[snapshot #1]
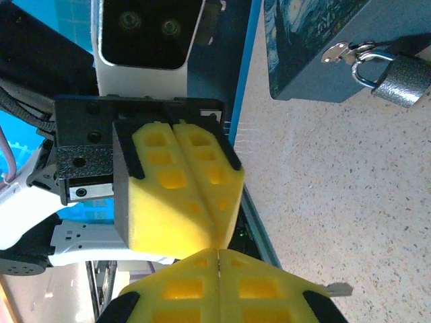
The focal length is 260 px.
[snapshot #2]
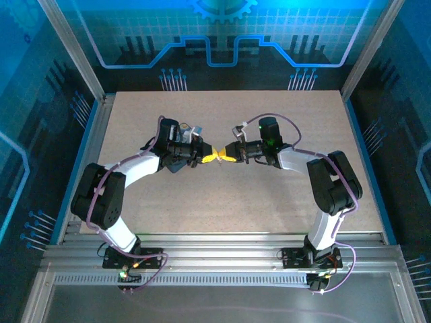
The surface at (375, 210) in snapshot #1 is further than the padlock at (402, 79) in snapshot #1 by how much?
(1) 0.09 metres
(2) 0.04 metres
(2)

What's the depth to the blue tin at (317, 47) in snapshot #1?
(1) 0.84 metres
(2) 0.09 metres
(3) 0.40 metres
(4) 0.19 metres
(4)

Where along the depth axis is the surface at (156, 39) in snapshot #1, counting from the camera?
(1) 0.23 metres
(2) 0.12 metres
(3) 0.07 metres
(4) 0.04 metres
(2)

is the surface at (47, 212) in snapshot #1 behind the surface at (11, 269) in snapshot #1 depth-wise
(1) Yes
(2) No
(2)

